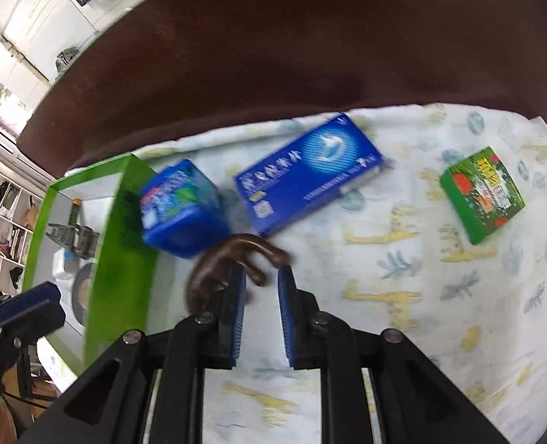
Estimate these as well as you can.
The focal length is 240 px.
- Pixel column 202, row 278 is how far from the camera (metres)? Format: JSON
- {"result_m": 0.169}
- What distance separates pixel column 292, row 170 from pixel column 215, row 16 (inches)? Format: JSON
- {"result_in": 5.0}
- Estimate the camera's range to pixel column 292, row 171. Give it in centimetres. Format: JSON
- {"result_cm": 17.3}
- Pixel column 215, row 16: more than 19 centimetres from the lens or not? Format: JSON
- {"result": false}
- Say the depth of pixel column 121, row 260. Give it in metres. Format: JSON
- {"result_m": 0.167}
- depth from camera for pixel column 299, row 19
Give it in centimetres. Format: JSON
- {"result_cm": 11.0}
